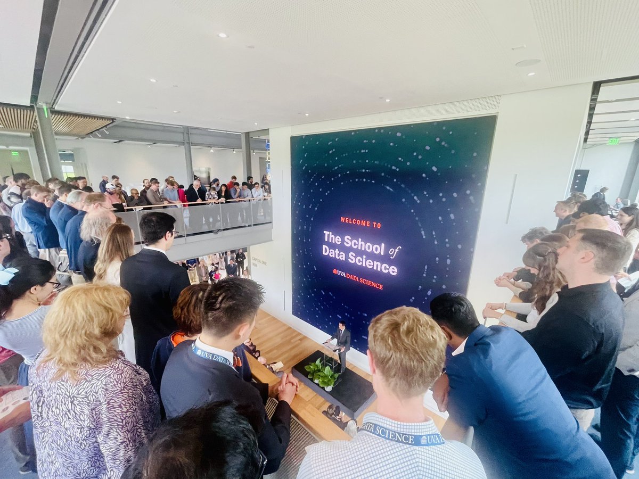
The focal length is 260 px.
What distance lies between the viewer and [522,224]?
383 centimetres

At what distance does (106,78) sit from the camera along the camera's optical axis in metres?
3.48

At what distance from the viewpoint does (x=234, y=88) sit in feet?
12.1

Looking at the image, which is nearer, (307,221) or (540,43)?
(540,43)

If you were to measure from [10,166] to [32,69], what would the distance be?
1217cm

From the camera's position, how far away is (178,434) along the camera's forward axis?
2.16 ft

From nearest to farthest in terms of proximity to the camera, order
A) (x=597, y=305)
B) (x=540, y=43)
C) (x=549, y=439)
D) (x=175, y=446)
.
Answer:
(x=175, y=446) < (x=549, y=439) < (x=597, y=305) < (x=540, y=43)

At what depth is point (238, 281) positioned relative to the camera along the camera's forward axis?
1415 mm

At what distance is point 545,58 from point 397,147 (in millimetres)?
2657

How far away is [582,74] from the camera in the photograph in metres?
2.86

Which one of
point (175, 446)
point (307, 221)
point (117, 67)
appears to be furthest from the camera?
point (307, 221)

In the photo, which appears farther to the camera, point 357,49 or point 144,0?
point 357,49

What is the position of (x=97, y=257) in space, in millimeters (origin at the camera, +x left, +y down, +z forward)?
(2298, 190, 2689)

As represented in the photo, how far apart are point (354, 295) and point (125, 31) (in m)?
5.72

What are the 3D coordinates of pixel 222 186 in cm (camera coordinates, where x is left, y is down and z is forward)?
(306, -169, 823)

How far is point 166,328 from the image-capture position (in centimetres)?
212

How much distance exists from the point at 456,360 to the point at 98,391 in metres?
1.59

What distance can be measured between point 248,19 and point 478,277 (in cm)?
466

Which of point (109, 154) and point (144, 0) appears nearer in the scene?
point (144, 0)

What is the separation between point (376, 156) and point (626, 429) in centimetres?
480

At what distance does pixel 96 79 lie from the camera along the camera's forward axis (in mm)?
3551

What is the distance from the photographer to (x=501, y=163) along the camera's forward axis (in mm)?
3943

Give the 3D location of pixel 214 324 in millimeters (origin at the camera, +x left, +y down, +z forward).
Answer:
(495, 402, 1225)
